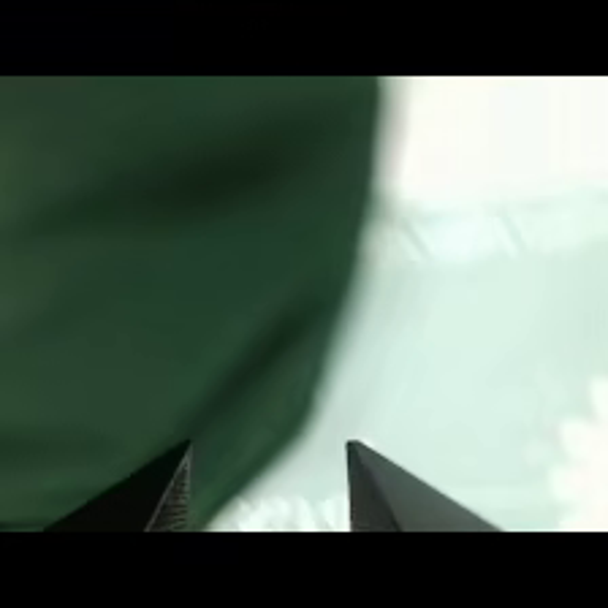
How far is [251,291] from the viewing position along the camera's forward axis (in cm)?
29.1

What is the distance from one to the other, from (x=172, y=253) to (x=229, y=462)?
109 millimetres

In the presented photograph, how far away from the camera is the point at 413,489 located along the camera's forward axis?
0.154 m

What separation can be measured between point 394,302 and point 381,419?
0.054 metres

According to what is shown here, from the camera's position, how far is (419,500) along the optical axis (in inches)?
5.80

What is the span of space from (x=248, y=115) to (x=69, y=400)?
17.8 centimetres

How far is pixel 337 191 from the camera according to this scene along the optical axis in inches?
10.60

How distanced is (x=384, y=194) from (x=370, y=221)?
0.013 meters

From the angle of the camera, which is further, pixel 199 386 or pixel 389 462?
pixel 199 386

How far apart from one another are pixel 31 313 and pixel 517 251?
24.2 cm

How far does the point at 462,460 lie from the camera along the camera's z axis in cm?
27.4

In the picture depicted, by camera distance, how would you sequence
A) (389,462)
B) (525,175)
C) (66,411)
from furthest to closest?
(66,411), (525,175), (389,462)

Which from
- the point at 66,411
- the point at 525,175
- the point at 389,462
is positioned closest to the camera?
the point at 389,462

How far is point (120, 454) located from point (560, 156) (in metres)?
0.253

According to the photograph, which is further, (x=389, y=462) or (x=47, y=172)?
(x=47, y=172)

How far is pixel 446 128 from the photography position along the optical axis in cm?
25.3

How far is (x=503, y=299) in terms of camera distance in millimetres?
257

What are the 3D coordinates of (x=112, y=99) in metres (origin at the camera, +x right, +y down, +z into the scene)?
(-0.071, -0.112, 0.292)

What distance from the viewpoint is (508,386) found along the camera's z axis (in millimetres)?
262

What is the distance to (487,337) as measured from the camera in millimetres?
261

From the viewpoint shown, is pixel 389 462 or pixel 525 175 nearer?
pixel 389 462

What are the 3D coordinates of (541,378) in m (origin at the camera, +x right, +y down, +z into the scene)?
(0.115, 0.017, 0.257)

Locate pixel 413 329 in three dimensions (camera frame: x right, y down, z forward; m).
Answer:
(0.065, -0.003, 0.270)
